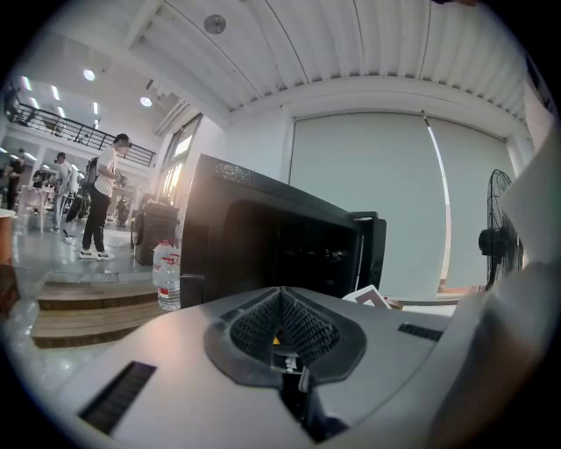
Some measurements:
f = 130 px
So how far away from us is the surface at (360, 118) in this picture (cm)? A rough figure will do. I'd say 133 cm.
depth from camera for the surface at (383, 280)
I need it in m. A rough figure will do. Roughly 1.12 m.
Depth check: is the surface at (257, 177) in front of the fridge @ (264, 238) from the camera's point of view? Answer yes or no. yes
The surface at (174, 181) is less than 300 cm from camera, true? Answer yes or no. no
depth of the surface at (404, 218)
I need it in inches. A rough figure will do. 43 in.
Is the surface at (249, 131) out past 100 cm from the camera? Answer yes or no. yes
